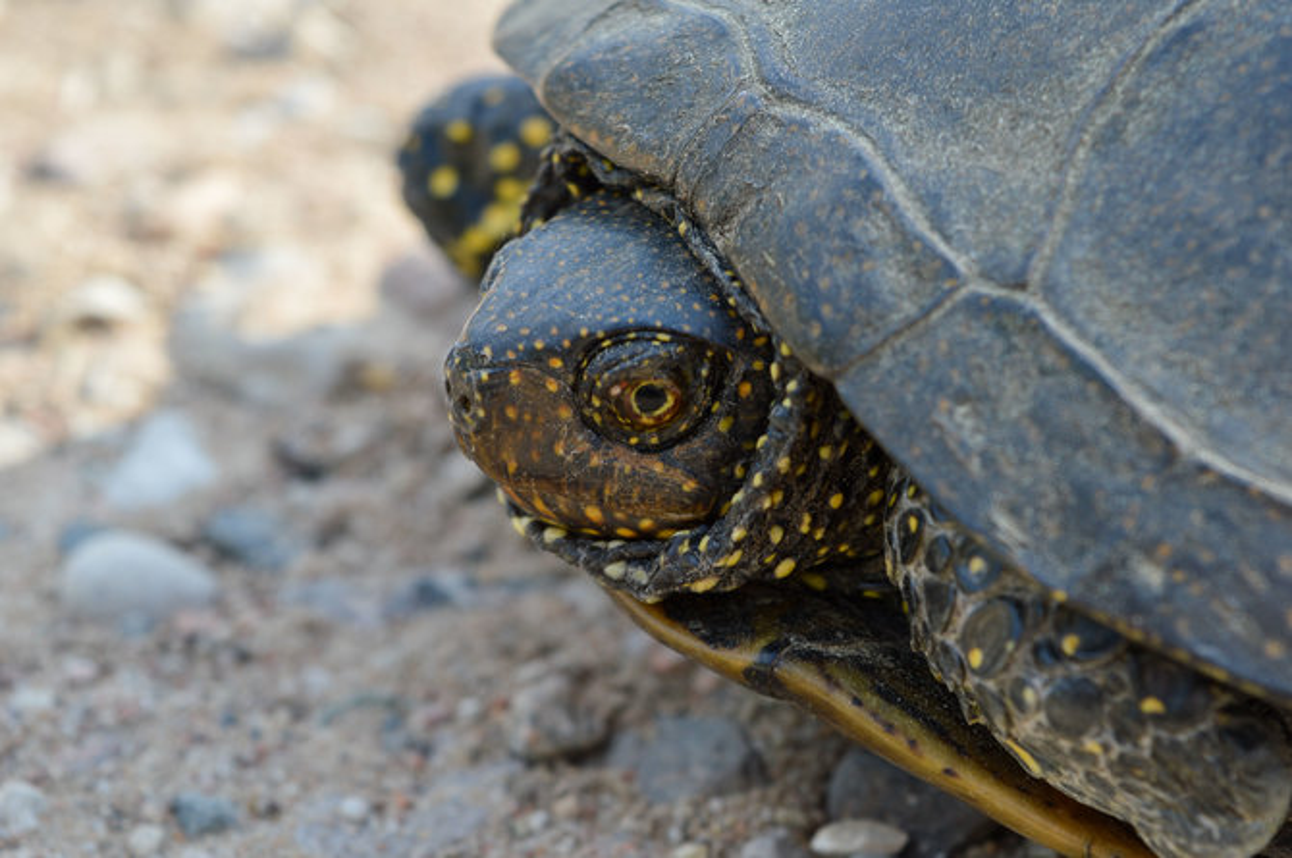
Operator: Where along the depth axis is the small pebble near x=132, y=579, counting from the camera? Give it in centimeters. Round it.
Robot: 17 cm
